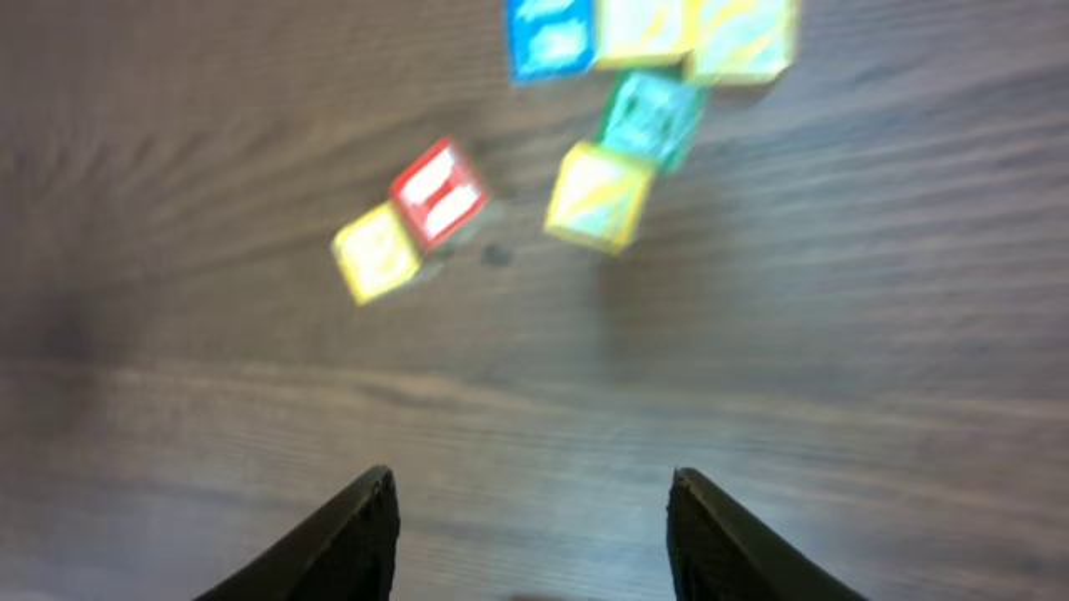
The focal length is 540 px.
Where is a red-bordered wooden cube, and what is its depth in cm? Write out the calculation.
Location: (440, 194)
Opposite edges: (414, 163), (461, 226)
Apparent size = √((461 - 414)² + (226 - 163)²) = 79 px
Physical size ≈ 3.0 cm
Depth = focal length × physical size / apparent size = 540 × 3.0 / 79 = 20.5 cm
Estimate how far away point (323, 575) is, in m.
0.06
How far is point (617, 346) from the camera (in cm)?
22.5
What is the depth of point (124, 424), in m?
0.31
